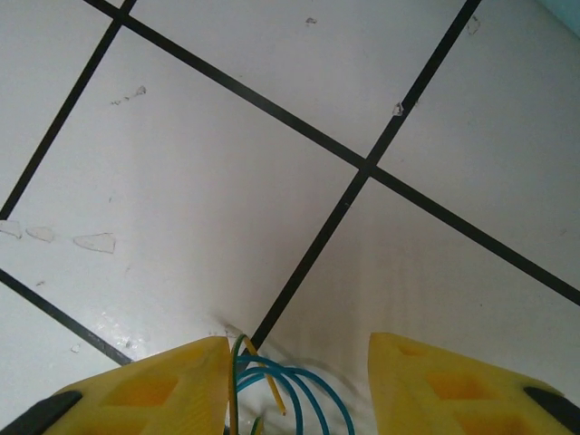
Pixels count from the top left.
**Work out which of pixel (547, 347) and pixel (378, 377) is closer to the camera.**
pixel (378, 377)

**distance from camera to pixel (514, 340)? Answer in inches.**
4.4

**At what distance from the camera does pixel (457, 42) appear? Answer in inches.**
4.5

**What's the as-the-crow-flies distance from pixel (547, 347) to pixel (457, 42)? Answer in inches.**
4.0

